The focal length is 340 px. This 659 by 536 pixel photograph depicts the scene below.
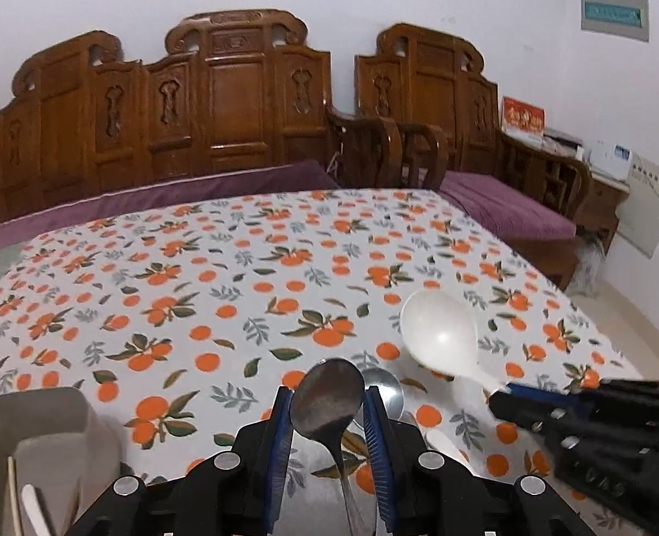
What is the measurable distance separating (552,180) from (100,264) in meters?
1.417

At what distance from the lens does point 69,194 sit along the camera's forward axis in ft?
3.230

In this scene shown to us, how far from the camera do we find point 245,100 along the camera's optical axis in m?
1.098

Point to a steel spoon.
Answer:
(330, 406)

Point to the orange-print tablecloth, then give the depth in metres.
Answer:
(221, 291), 0.355 metres

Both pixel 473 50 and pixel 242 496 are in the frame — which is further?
pixel 473 50

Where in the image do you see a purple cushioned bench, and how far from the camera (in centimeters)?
[501, 208], 92.8 centimeters

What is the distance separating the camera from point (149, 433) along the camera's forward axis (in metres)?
0.200

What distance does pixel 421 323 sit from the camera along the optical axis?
220 mm

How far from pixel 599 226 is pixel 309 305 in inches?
61.68

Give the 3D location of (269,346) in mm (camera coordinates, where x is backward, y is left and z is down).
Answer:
(-287, 53, 68)

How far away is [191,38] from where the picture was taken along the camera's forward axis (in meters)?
0.969

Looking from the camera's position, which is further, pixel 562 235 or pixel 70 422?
pixel 562 235

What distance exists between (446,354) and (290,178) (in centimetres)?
94.6

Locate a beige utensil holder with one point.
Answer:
(28, 467)

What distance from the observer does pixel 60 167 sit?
945 millimetres

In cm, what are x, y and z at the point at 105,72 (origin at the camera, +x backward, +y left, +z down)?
(-90.0, 82.3, -76.9)

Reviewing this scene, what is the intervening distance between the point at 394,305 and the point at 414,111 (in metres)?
1.189

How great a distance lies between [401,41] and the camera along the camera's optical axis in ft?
3.816

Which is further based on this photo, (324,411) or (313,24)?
(313,24)

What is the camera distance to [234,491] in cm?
6.6
